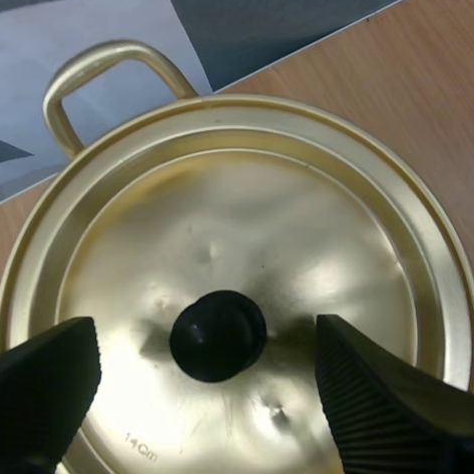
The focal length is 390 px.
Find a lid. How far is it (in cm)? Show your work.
Pixel: (260, 202)
Edge pixels: (11, 257), (464, 257)
Size in pixels = 464 - 11 = 453 px
Physical size ≈ 16.6 cm
Depth = focal length × physical size / size in pixels = 390 × 16.6 / 453 = 14.3 cm
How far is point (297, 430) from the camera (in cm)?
13.4
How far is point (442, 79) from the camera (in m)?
0.213
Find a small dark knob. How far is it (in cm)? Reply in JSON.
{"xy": [217, 336], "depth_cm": 12.2}
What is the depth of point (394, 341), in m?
0.139
